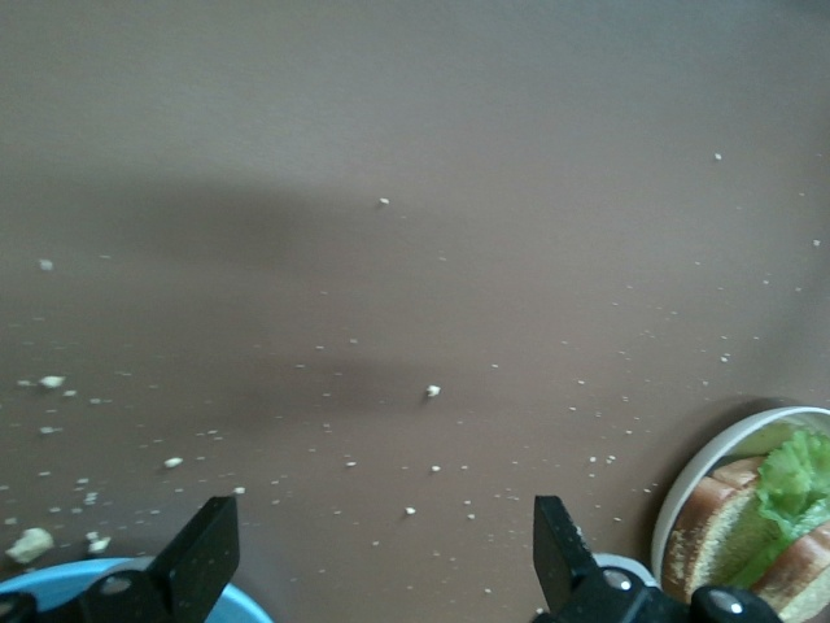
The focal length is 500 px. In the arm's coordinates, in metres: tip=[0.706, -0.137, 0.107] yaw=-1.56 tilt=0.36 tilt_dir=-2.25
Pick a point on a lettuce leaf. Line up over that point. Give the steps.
Lettuce leaf: pixel (794, 487)
Going straight down, the gripper lands at: (338, 369)
Gap right in the picture ≈ 0.320 m
Gap up in the picture ≈ -0.127 m
Picture right, in the arm's axes = (cos(yaw), sin(yaw)) = (cos(-1.56), sin(-1.56)) = (0.011, -1.000)
Picture up, in the arm's axes = (-sin(yaw), cos(yaw)) = (1.000, 0.011)
Move = gap right × picture right + gap up × picture up = 0.320 × (0.011, -1.000) + (-0.127) × (1.000, 0.011) = (-0.123, -0.321) m
Goal = tip + move = (0.706, -0.137) + (-0.123, -0.321) = (0.583, -0.458) m
Distance to move = √((-0.123)² + (-0.321)²) = 0.344 m
Lined up before moving (within 0.02 m)? 0.344 ≥ 0.02, so no
